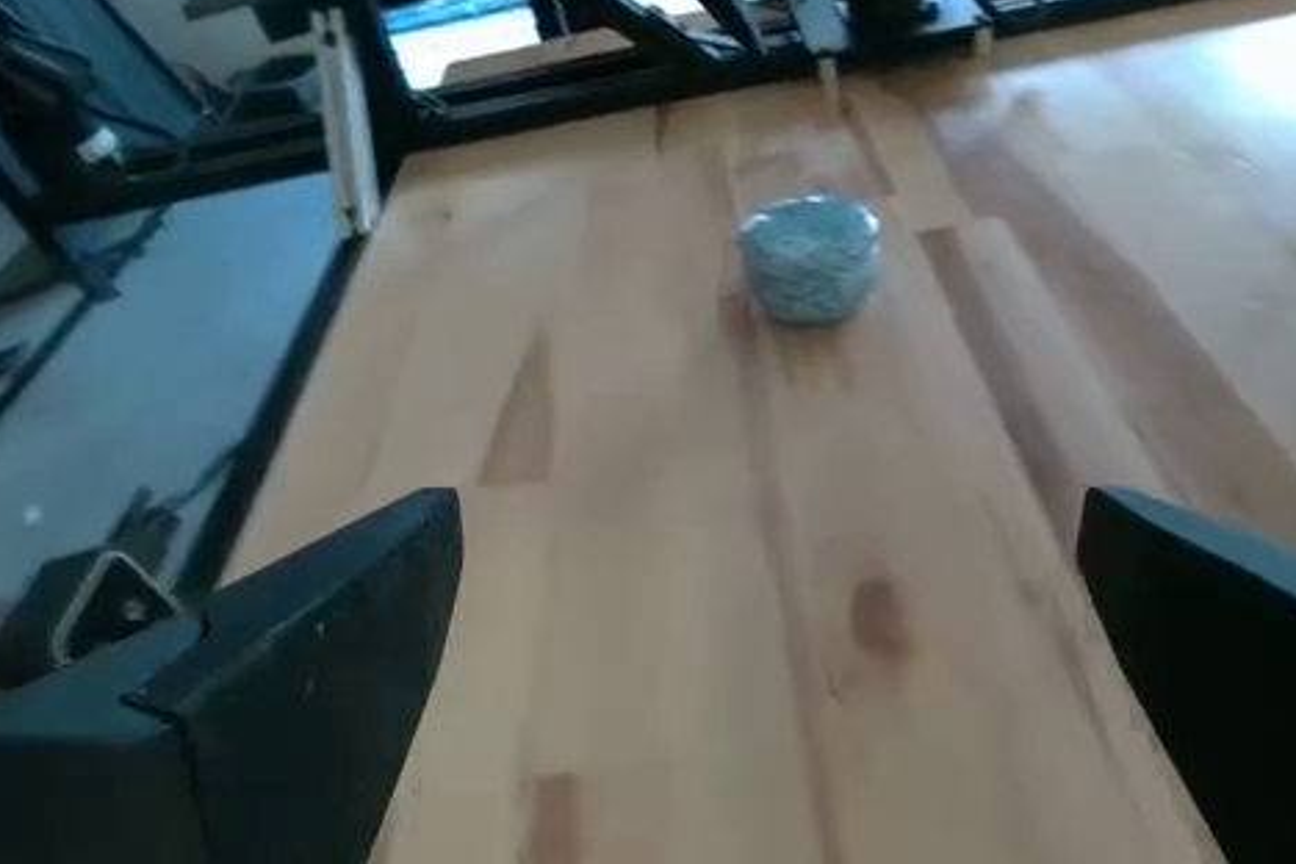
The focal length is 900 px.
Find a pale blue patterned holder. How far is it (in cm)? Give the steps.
Pixel: (812, 236)
Opposite edges: (743, 258), (879, 258)
Size in pixels = 879 - 743 = 136 px
True size ≈ 6.1 cm
Distance = focal length · true size / size in pixels = 900 · 6.1 / 136 = 40.4 cm
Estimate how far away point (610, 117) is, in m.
0.638
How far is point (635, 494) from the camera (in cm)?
35.2
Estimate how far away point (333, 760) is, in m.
0.076
